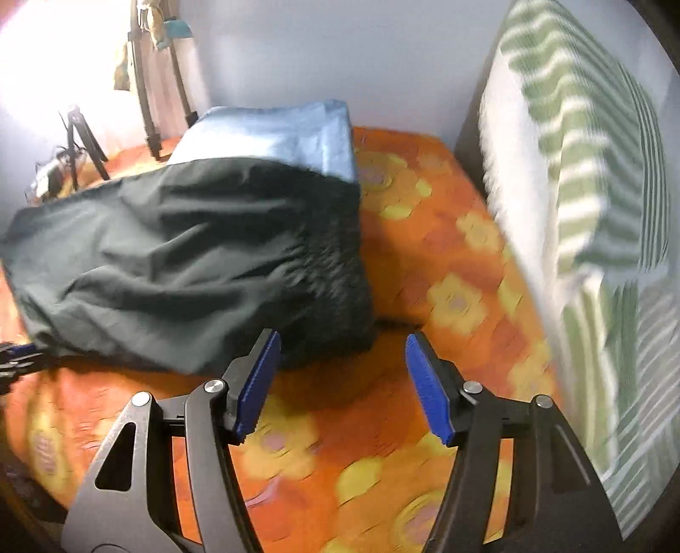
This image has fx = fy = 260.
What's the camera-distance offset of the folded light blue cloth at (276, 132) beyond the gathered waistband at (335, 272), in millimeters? About 136 millimeters further away.
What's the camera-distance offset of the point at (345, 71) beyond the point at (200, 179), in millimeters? About 149 millimeters further away.
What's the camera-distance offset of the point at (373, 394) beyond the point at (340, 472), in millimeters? About 39 millimeters further away.
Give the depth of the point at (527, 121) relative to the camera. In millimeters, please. Looks like 263 millimeters.
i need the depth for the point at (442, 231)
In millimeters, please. 306 millimeters.
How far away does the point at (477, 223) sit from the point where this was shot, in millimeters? Somewhere near 322 millimeters.
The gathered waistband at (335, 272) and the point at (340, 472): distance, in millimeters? Looks like 155 millimeters.
